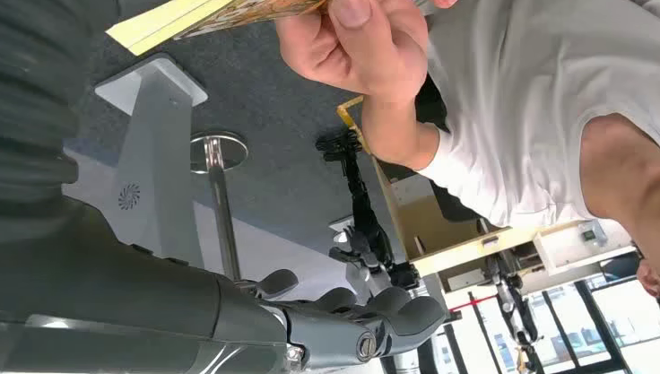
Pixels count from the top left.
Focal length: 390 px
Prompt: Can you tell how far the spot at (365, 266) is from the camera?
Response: The spot at (365, 266) sits about 164 centimetres away.

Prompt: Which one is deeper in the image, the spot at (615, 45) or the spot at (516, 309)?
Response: The spot at (516, 309) is the more distant one.

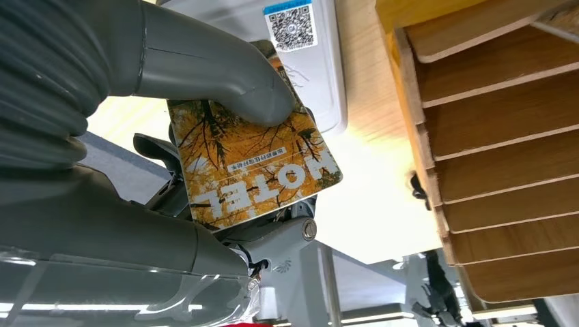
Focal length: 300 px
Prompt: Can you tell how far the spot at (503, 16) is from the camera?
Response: The spot at (503, 16) sits about 11 centimetres away.

